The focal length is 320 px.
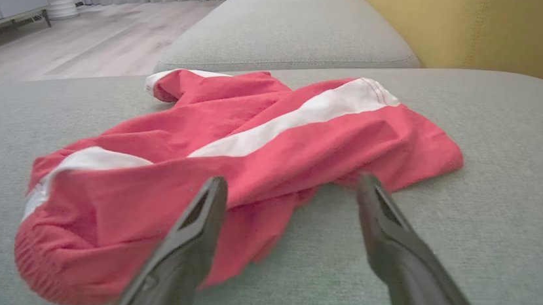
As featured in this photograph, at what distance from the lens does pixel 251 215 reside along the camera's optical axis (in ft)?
0.597

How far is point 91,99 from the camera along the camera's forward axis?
380 millimetres

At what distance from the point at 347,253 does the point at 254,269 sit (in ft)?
0.181

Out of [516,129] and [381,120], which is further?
[516,129]

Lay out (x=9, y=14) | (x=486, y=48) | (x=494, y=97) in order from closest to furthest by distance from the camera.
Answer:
(x=494, y=97)
(x=486, y=48)
(x=9, y=14)

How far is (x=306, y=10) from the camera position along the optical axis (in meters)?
0.862

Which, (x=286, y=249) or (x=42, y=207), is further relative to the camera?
(x=286, y=249)

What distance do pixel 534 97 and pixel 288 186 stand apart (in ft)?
1.160

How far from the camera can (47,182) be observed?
0.470 feet

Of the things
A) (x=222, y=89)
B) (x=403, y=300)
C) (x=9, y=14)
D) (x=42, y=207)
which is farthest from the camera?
(x=9, y=14)

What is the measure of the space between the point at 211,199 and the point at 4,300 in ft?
0.548

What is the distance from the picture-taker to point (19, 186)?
250 millimetres

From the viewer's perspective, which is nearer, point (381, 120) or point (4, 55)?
point (381, 120)

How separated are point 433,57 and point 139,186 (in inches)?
27.06

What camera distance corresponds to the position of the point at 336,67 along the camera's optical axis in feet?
2.038

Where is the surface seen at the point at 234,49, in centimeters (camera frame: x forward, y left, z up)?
(65.4, 7.4, 20.6)

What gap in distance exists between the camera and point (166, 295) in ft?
0.228

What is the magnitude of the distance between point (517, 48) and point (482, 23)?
74 mm

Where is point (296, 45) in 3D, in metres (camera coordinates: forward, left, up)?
(0.647, -0.050, 0.214)

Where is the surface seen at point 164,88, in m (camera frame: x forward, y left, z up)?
(0.322, 0.105, 0.063)

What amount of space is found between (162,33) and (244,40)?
1897 millimetres

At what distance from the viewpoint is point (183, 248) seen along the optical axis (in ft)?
0.269

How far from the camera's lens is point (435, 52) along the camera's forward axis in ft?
2.163
